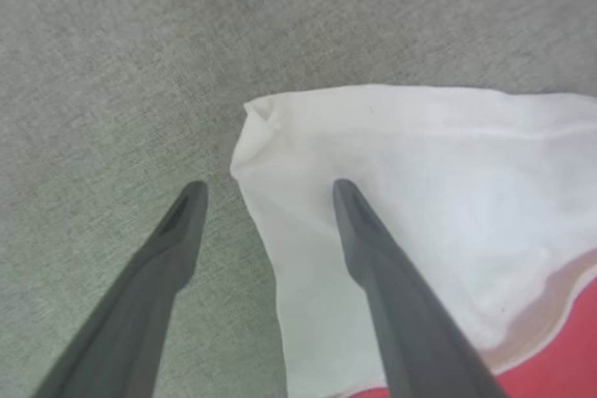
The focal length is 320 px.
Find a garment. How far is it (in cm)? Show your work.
Pixel: (512, 182)
Edges: (451, 88), (504, 368)
Size in the image = √((504 - 451)² + (368 - 88)²) = 285 px
True size ≈ 11.0 cm
Distance = focal length × true size / size in the image = 320 × 11.0 / 285 = 12.4 cm
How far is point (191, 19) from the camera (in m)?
0.113
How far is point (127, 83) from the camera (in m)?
0.117
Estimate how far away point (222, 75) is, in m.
0.116
